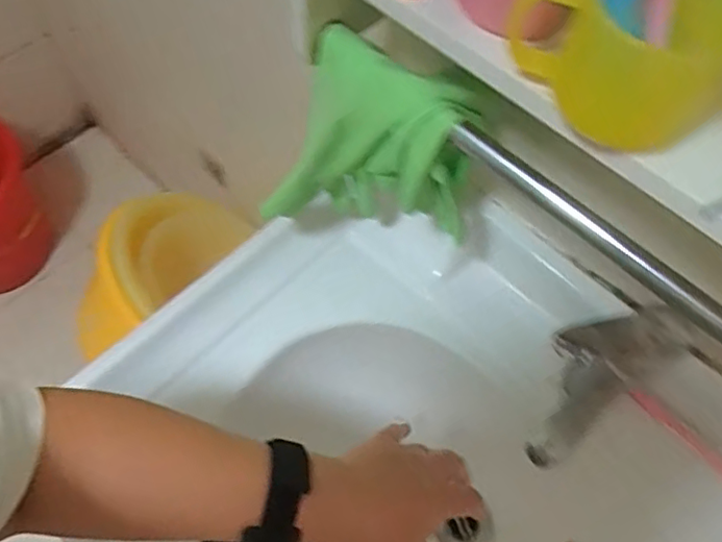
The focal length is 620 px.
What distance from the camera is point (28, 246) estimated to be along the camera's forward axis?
139.4 centimetres

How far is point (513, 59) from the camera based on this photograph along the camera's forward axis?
31.8cm

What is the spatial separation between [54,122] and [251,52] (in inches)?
22.34

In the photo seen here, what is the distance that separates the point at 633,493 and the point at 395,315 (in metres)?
0.270

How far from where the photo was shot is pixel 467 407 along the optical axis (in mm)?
697

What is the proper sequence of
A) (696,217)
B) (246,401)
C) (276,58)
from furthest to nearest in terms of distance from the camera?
(276,58), (246,401), (696,217)

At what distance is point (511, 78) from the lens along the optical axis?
318 millimetres

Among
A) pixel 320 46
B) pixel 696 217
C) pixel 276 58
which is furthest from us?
pixel 276 58

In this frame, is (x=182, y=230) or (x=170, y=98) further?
(x=170, y=98)

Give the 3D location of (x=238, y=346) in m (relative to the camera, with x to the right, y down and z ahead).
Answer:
(-0.118, 0.073, 0.593)

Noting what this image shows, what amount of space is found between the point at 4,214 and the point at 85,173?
29.1 cm

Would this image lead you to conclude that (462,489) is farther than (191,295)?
No

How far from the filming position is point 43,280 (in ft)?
4.735

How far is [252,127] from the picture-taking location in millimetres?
1502

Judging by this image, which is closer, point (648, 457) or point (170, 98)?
point (648, 457)

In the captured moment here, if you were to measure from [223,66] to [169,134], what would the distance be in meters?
0.310

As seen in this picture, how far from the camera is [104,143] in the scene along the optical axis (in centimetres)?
158.6

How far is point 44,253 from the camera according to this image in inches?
56.24

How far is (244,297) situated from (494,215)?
25.8 centimetres

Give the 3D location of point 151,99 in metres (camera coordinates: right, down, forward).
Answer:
(-0.462, -0.378, 1.361)

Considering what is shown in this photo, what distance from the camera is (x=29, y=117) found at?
4.641ft

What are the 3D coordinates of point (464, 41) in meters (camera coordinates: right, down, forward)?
(0.054, -0.121, 0.326)

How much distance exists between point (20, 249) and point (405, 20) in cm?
132.7
